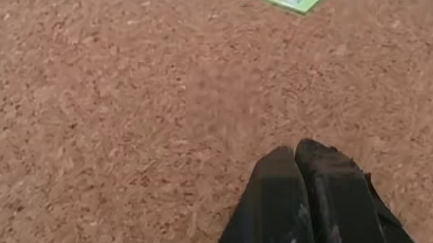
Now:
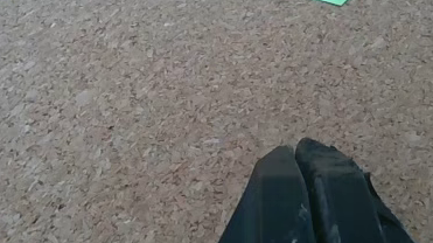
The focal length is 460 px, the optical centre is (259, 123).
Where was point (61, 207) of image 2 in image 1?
[20, 209]
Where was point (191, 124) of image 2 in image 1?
[159, 124]
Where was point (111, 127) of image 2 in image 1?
[73, 126]
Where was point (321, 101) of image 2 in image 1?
[289, 104]
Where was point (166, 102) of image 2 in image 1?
[131, 101]
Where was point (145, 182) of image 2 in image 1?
[111, 183]
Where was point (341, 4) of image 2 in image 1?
[305, 11]
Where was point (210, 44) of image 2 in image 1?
[176, 45]
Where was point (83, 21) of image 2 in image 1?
[40, 14]
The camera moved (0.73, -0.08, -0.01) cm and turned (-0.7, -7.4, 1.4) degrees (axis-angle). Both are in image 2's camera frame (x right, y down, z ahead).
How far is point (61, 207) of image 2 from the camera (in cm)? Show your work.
In image 1: (20, 209)
Lens distortion: small
Without the rotation = (20, 209) rotated by (0.7, 7.4, -1.4) degrees = (93, 203)
Disparity in x = 93 − 61 = 32 px
Pixels from centre = 93 − 259 = -166 px
Depth = (focal length × move right − pixels from centre × move ahead) ÷ disparity = (460 × 0.73 − (-166) × (-0.01)) ÷ 32 = (335.8 − 1.66) ÷ 32 = 334.14 ÷ 32 = 10.4 cm
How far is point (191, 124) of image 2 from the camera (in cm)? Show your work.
In image 1: (159, 124)
Lens distortion: small
Without the rotation = (159, 124) rotated by (0.7, 7.4, -1.4) degrees = (220, 120)
Disparity in x = 220 − 191 = 29 px
Pixels from centre = 220 − 259 = -39 px
Depth = (focal length × move right − pixels from centre × move ahead) ÷ disparity = (460 × 0.73 − (-39) × (-0.01)) ÷ 29 = (335.8 − 0.39) ÷ 29 = 335.41 ÷ 29 = 11.6 cm
